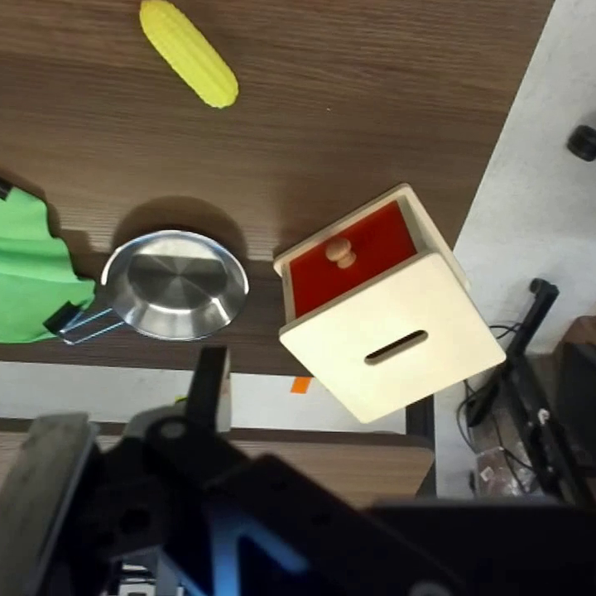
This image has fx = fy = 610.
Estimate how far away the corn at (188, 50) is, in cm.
41.5
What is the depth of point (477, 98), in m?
0.490
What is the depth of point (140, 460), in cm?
11.1
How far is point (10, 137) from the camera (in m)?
0.499
